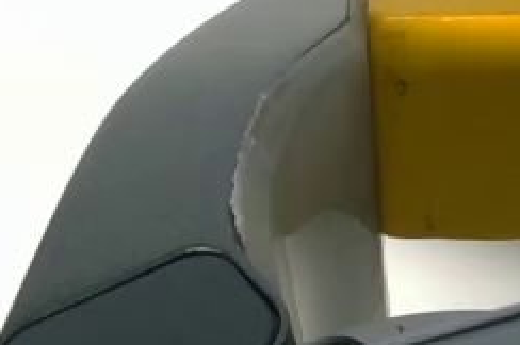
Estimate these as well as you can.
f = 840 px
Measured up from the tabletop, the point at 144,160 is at 10.4 centimeters.
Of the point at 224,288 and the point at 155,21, the point at 224,288 is higher.
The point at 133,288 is 12.1 centimeters above the tabletop.
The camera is 17.2 centimeters above the tabletop.
